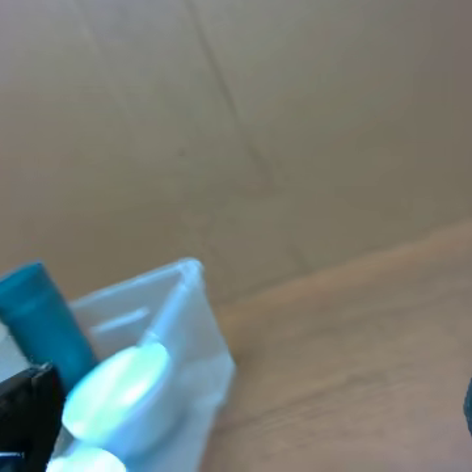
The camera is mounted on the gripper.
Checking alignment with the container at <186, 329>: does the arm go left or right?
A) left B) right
A)
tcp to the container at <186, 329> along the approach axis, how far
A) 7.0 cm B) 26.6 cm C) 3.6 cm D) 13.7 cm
B)
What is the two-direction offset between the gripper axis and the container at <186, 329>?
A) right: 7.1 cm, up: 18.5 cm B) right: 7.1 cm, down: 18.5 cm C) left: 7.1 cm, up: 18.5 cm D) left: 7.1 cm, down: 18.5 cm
D)
